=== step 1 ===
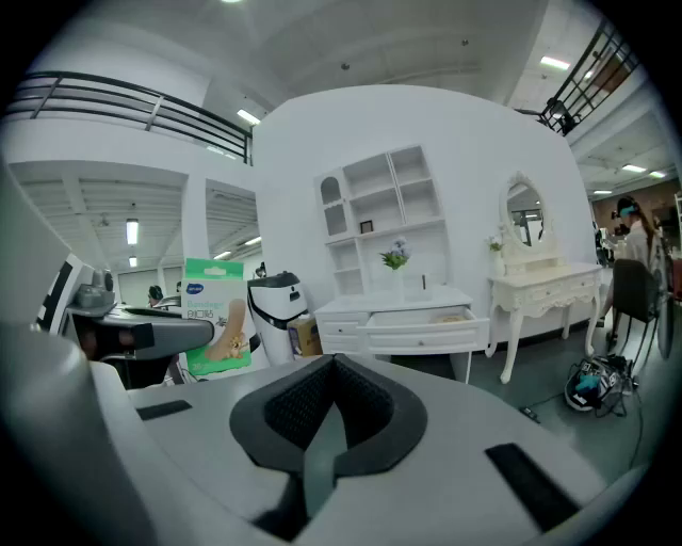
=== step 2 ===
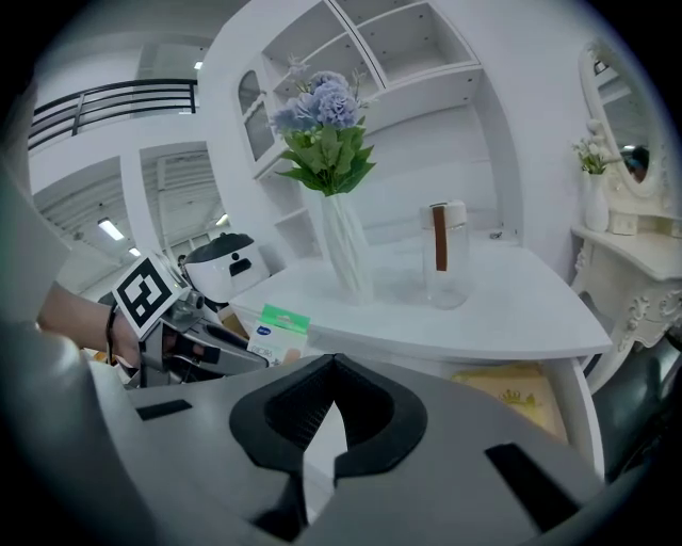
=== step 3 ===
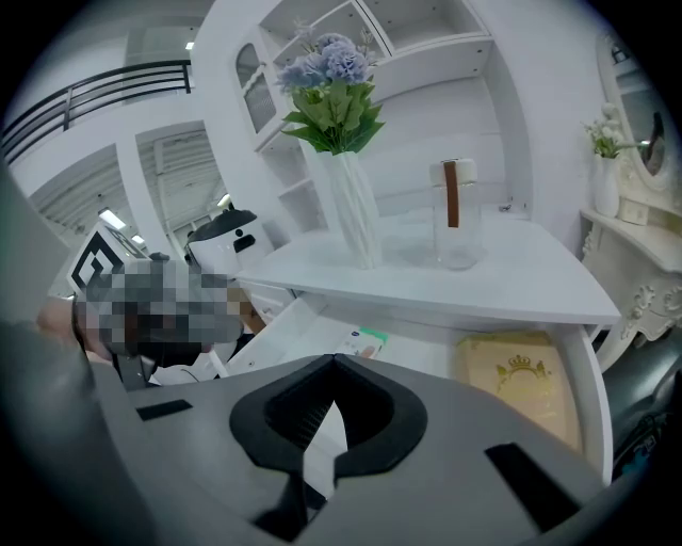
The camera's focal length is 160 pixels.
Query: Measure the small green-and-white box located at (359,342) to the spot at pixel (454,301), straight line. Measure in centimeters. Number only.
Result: 18.5
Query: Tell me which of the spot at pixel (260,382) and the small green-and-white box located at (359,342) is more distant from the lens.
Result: small green-and-white box located at (359,342)
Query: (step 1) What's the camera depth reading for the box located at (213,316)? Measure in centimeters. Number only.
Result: 14.3
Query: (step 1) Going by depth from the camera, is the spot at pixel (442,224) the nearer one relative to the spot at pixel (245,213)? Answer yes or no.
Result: yes
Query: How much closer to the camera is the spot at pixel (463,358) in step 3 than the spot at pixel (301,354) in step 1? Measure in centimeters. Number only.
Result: 97.6
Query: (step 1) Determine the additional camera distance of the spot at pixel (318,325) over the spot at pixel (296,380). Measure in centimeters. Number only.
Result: 105.5
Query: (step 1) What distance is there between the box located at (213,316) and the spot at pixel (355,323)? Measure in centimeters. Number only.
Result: 93.9
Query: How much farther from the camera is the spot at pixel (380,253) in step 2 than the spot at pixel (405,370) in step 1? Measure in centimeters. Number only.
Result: 52.1
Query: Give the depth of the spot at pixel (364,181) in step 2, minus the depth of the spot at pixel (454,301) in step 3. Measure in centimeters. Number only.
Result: 50.9
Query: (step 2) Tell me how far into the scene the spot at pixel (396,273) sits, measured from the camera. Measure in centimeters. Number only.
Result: 40.0
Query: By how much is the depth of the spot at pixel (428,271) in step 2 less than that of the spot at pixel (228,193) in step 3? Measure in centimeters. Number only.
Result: 117.3
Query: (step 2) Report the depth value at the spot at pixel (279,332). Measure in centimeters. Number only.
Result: 18.9
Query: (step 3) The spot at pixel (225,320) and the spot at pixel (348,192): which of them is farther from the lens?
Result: spot at pixel (348,192)
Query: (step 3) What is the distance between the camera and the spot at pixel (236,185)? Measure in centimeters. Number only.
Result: 124.9
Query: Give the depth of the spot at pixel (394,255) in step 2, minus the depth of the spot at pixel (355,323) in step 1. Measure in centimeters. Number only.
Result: -47.5
